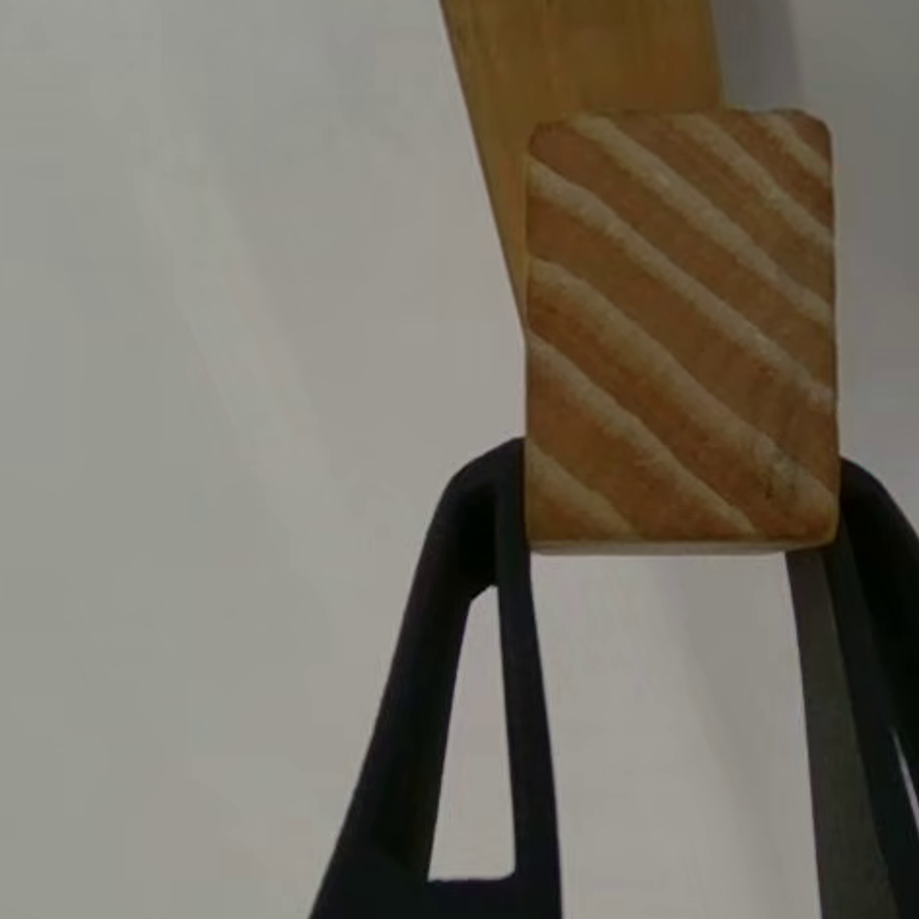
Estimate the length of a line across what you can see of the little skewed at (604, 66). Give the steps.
Real size ≈ 2.8 cm
Edges: (465, 100), (717, 40)
Size in the image = √((717 − 465)² + (100 − 40)²) = 259 px
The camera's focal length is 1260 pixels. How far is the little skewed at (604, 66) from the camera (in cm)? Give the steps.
Depth = focal length × real size ÷ size in the image = 1260 × 2.8 ÷ 259 = 13.6 cm
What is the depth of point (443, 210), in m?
0.20
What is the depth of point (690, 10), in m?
0.14
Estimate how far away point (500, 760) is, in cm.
26.1
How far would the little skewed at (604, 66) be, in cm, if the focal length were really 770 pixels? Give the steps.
Depth = focal length × real size ÷ size in the image = 770 × 2.8 ÷ 259 = 8.3 cm
